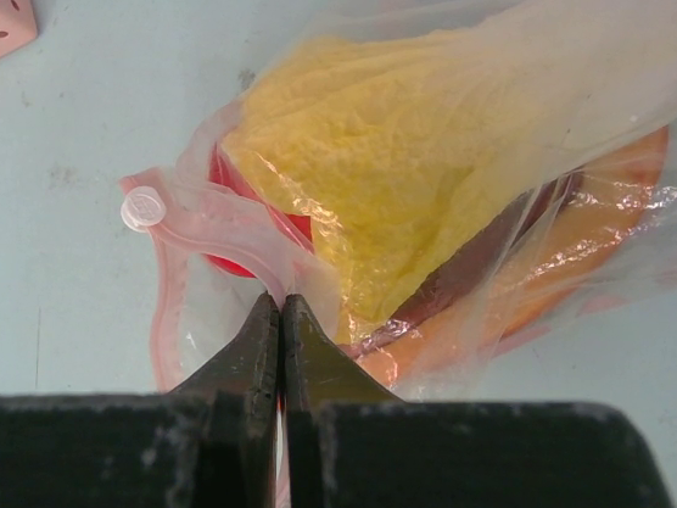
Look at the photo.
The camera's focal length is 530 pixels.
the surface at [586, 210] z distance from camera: 263 mm.
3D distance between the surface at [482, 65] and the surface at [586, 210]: 93 mm.
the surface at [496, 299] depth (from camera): 265 mm.
